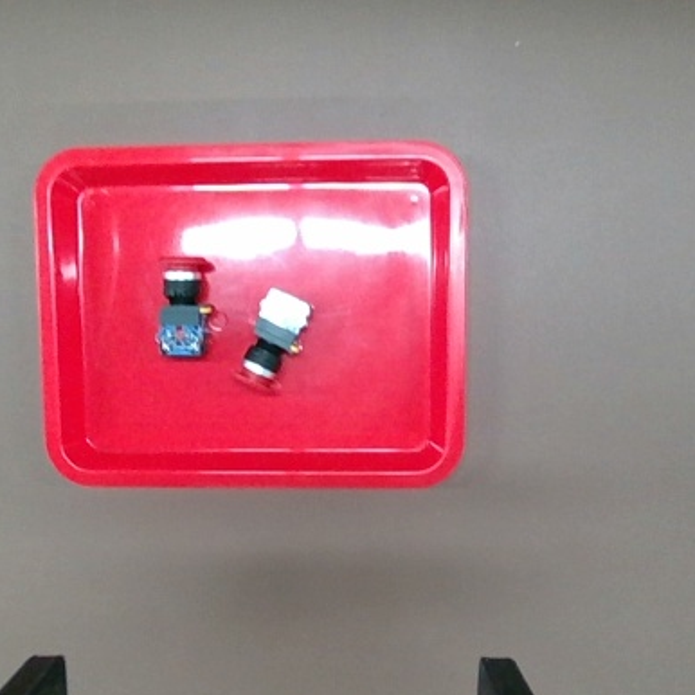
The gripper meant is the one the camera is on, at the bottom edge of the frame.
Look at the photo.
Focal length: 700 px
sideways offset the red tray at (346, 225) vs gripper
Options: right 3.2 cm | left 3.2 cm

right 3.2 cm

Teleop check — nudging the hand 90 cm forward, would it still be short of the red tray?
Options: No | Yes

No

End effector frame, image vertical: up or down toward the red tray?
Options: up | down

up

